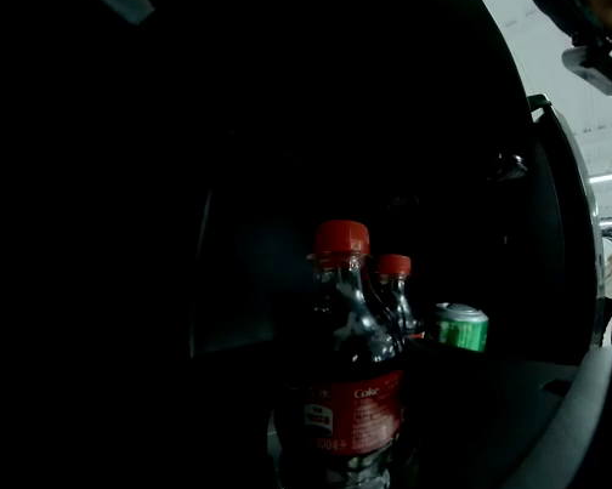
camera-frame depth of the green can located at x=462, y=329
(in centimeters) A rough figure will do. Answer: ~12 cm
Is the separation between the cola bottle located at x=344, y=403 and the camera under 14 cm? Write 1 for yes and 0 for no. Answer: 1
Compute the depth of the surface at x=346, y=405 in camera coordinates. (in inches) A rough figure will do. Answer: ~3 in
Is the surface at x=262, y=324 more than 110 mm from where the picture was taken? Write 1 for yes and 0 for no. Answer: 1
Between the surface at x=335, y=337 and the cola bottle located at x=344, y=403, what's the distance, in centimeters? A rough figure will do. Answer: ~4 cm
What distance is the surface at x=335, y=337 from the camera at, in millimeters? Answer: ~88 mm
